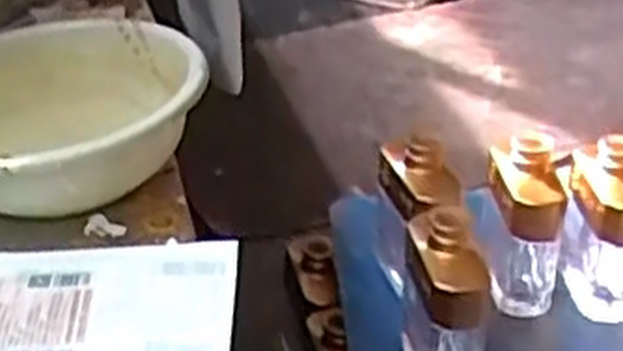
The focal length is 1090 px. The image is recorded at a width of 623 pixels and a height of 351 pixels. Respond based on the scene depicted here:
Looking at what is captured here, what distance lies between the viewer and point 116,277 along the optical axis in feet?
1.962

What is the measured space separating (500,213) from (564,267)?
0.126 m

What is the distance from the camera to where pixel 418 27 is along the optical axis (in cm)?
228.9

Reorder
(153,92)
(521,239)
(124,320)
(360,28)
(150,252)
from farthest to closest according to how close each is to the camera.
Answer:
(360,28), (521,239), (153,92), (150,252), (124,320)

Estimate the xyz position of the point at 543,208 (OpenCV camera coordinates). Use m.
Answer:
(0.214, 0.030, 1.022)

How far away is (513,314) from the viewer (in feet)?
3.544

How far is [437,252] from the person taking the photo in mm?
930

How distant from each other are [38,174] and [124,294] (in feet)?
0.265

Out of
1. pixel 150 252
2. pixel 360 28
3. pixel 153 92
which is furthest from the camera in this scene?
pixel 360 28

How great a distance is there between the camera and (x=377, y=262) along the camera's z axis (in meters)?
1.121

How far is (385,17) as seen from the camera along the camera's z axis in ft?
7.576

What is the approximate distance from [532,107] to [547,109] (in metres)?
0.029

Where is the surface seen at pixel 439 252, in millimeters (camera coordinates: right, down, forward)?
(108, 65, 933)

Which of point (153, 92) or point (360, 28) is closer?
point (153, 92)

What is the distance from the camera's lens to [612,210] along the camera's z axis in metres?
1.034

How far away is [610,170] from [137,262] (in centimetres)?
56.4

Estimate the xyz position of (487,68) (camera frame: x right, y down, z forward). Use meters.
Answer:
(0.342, -0.209, 2.143)

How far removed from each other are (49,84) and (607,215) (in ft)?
1.815

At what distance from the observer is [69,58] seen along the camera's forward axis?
748 millimetres

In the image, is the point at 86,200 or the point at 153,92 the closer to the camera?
the point at 86,200

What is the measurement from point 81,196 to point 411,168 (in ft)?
1.523

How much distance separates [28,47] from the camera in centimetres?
74.1
